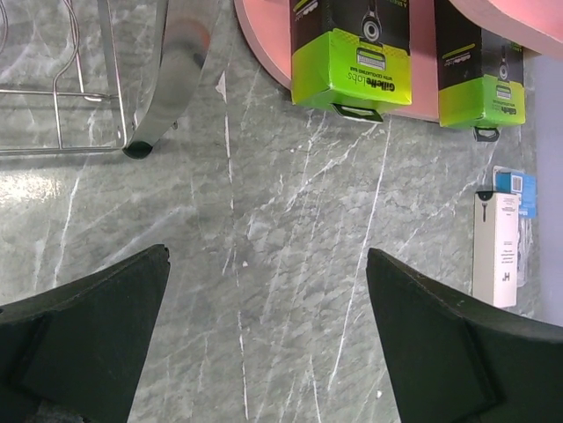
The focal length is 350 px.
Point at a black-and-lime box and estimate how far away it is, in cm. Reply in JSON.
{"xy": [350, 46], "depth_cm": 27.7}
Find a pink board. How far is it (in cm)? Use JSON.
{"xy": [262, 18], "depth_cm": 29.5}
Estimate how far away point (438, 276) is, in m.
0.468
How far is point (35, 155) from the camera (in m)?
0.237
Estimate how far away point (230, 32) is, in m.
0.311
